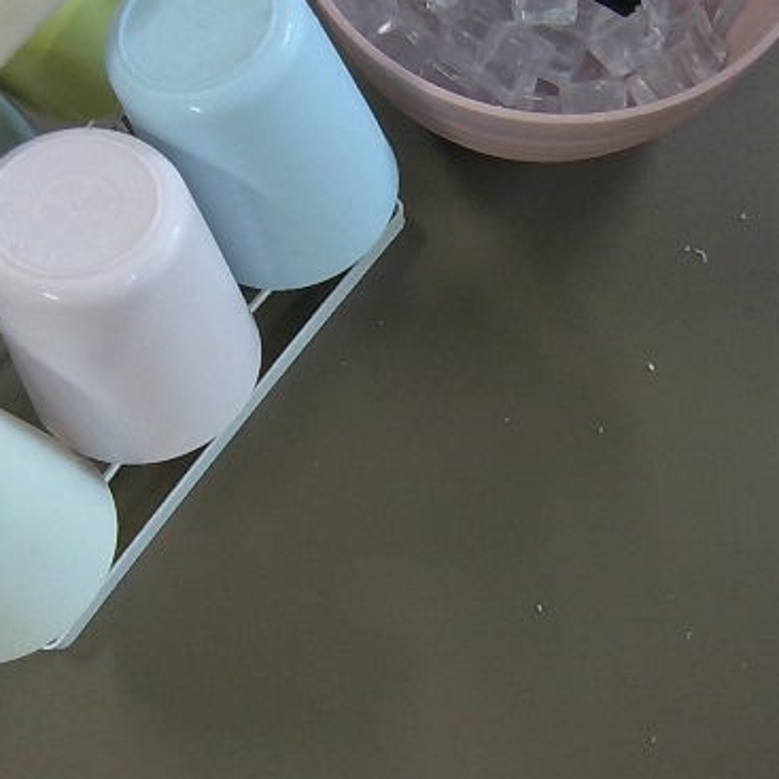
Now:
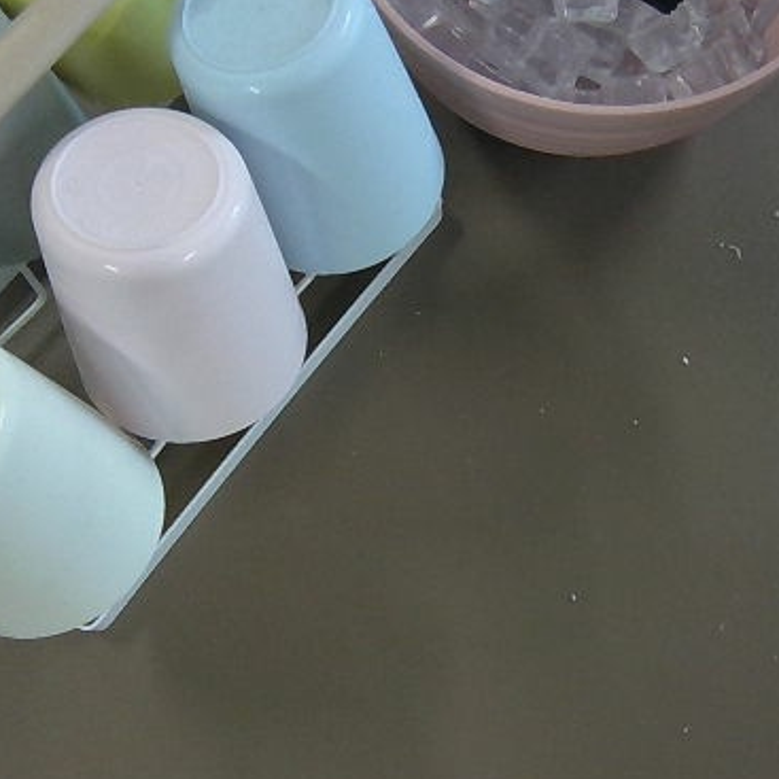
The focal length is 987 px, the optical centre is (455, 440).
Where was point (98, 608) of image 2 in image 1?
[58, 628]
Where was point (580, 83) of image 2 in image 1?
[540, 87]
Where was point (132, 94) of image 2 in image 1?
[81, 106]
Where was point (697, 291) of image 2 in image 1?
[662, 296]
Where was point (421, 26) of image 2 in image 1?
[375, 32]
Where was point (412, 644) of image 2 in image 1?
[378, 657]
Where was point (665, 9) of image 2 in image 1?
[624, 11]
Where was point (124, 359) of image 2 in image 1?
[67, 384]
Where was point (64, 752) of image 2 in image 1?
[28, 772]
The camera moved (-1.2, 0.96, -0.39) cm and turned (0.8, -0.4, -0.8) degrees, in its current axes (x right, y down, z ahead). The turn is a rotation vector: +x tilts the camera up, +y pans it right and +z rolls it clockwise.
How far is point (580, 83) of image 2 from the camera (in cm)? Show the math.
Match in image 1: (540, 87)
Lens distortion: small
Corrected for the turn = (540, 87) rotated by (-0.8, 0.4, 0.8) degrees = (551, 104)
Parallax in x = 551 − 580 = -29 px
Pixels from centre = 551 − 455 = 96 px
Depth = (focal length × move right − pixels from centre × move ahead) / parallax = (987 × (-1.2) − 96 × (-0.39)) / (-29) = (-1184.4 − (-37.44)) / (-29) = -1146.96 / (-29) = 39.6 cm
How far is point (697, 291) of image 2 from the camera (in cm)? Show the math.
Match in image 1: (662, 296)
Lens distortion: small
Corrected for the turn = (662, 296) rotated by (-0.8, 0.4, 0.8) degrees = (671, 313)
Parallax in x = 671 − 697 = -26 px
Pixels from centre = 671 − 455 = 216 px
Depth = (focal length × move right − pixels from centre × move ahead) / parallax = (987 × (-1.2) − 216 × (-0.39)) / (-26) = (-1184.4 − (-84.24)) / (-26) = -1100.16 / (-26) = 42.3 cm
